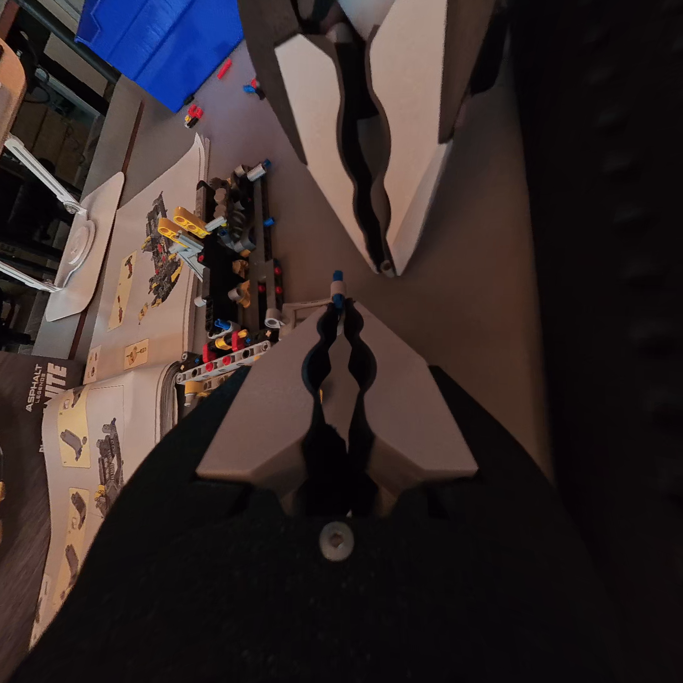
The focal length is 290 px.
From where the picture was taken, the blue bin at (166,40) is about 318 mm away.
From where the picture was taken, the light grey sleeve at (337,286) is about 134 mm away.
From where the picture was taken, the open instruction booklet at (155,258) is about 314 mm away.
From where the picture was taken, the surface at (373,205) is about 181 mm away.
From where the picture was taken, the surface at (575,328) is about 105 mm away.
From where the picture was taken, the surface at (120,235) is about 377 mm away.
